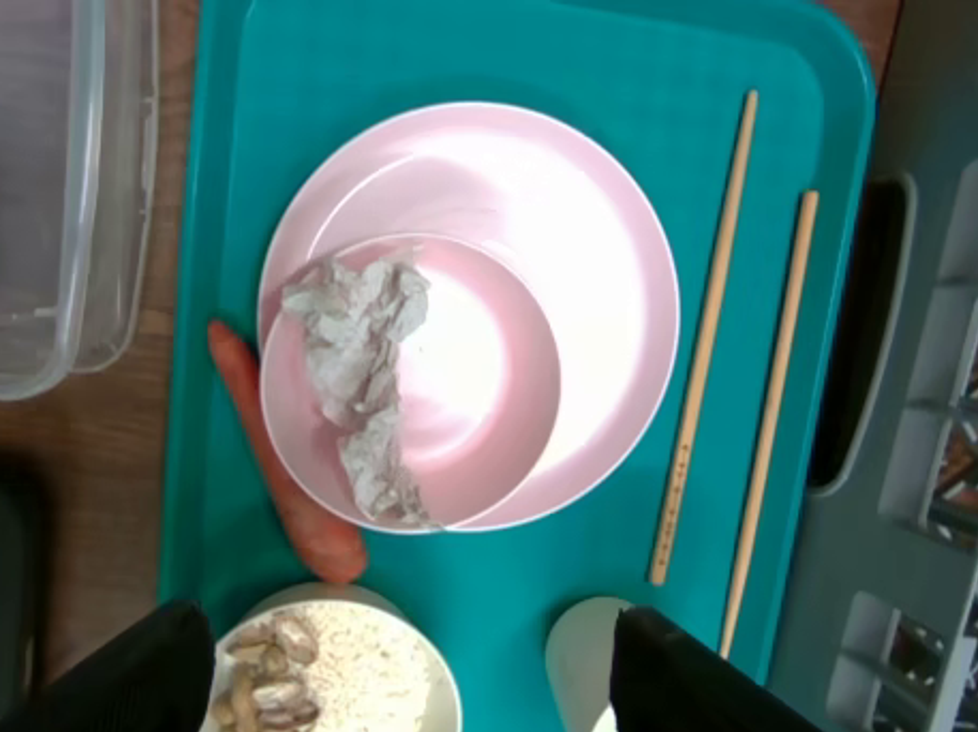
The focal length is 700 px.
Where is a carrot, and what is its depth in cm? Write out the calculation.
Position in the image: (324, 538)
Edge pixels: (208, 342), (351, 580)
Span in the image = sqrt((351 - 208)^2 + (580 - 342)^2) = 278 px
Real span: about 12.1 cm
Depth = focal length * real span / span in the image = 700 * 12.1 / 278 = 30.5 cm
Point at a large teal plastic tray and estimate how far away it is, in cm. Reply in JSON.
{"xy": [638, 67], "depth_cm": 31.5}
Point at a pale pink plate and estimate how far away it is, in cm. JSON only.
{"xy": [471, 172], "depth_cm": 30.5}
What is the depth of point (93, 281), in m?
0.284
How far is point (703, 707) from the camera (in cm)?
6.8
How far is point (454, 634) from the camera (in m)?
0.344
